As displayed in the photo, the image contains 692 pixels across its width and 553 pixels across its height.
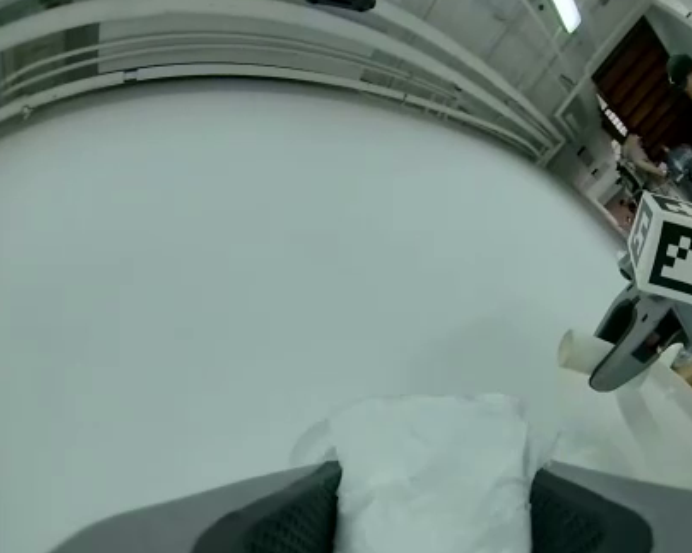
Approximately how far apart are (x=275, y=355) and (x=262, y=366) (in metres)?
0.019

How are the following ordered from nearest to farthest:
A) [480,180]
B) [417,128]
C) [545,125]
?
[480,180] < [417,128] < [545,125]

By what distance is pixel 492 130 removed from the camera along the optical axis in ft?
7.106

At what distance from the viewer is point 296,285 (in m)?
0.355

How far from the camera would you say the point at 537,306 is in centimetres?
47.7

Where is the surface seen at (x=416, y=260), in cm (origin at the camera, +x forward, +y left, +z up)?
(45.9, -12.4, 3.2)

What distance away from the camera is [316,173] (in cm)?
59.0

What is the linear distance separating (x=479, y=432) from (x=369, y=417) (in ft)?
0.129

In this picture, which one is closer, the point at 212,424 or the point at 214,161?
the point at 212,424

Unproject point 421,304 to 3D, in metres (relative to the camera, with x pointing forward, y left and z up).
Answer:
(0.386, -0.115, -0.042)

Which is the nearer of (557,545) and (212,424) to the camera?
(557,545)

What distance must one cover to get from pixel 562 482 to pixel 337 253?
15.55 inches

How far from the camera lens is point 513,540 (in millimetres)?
38

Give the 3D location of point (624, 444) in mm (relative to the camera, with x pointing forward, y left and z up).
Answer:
(256, -574, -336)

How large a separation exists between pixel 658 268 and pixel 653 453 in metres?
0.680

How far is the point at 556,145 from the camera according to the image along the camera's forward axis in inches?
110.96

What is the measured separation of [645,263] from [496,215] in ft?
2.279

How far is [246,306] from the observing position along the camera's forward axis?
0.317 meters

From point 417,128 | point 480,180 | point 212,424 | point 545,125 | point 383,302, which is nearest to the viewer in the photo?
point 212,424

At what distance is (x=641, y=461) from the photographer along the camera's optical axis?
22.4 cm

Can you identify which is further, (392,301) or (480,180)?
(480,180)

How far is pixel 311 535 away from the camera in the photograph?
2.19 inches

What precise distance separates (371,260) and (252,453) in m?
0.316
